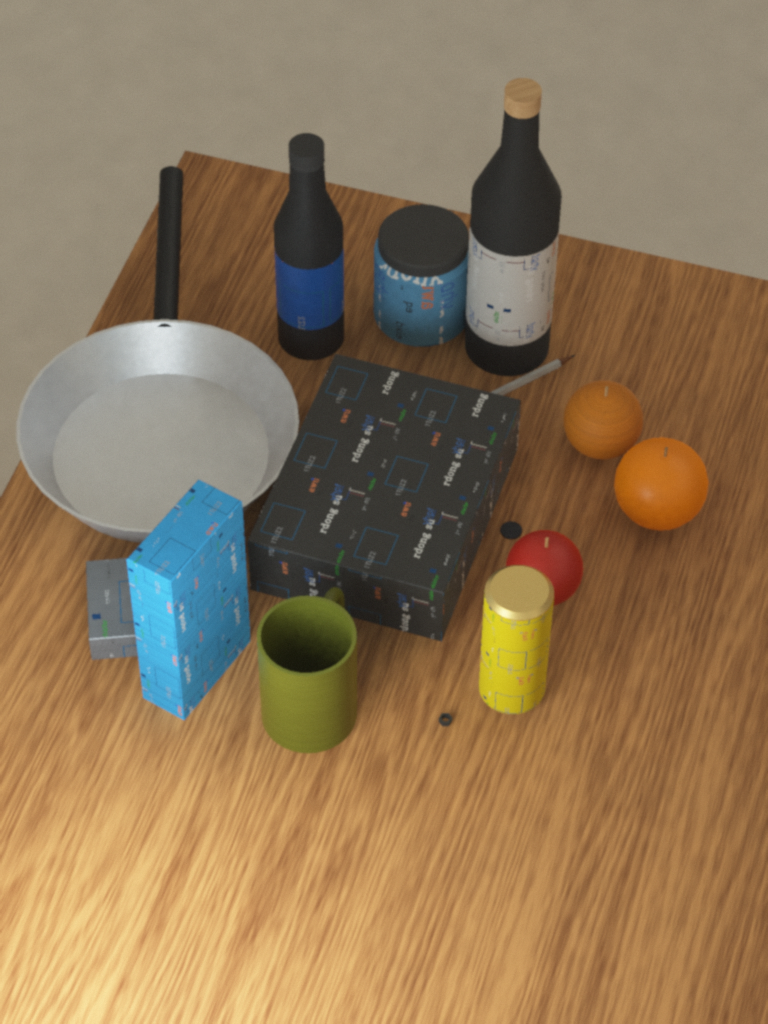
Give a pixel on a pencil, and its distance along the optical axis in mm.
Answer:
(532,376), 2222 mm

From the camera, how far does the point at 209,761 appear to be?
1.973 m

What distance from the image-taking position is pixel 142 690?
200.1 cm

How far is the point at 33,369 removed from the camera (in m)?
3.068

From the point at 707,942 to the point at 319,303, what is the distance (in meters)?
0.663

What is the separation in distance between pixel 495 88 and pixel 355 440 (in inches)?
55.45

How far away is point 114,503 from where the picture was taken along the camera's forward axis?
6.994 feet

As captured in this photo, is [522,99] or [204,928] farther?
[522,99]

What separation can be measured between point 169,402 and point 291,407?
0.121m

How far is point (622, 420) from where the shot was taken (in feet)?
6.978

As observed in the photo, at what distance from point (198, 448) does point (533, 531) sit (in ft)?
1.025

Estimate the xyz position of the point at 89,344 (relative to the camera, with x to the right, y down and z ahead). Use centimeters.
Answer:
(-25.8, -14.7, 219.7)

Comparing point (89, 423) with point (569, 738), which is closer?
point (569, 738)

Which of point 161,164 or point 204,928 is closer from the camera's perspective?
point 204,928

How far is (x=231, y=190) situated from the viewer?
2.379 metres

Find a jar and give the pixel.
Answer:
[421,275]

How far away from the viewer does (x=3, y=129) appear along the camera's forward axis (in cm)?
333.9

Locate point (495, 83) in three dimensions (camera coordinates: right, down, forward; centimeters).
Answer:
(15.1, -58.1, 340.2)

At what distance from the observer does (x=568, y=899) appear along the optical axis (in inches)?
74.65
